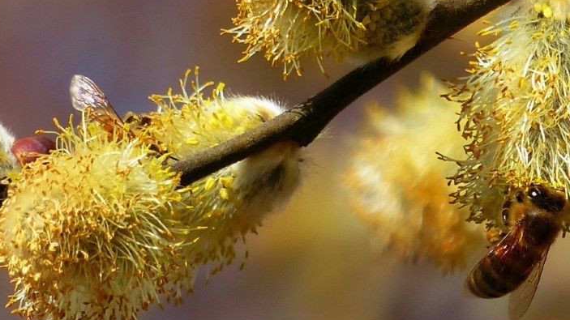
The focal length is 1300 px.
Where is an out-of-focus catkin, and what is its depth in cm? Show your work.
Position in the image: (413, 180)
Edge pixels: (398, 96), (425, 261)
Size in pixels = √((425 - 398)² + (261 - 96)²) = 167 px
True size ≈ 1.9 cm
Depth = focal length × true size / size in pixels = 1300 × 1.9 / 167 = 14.8 cm
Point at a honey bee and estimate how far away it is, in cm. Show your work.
Position in the image: (520, 249)
Edge pixels: (497, 296), (550, 188)
Size in pixels = √((550 - 497)² + (296 - 188)²) = 120 px
True size ≈ 1.2 cm
Depth = focal length × true size / size in pixels = 1300 × 1.2 / 120 = 13.0 cm
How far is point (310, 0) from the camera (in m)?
0.116
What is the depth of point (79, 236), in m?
0.113
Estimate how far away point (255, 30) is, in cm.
12.1
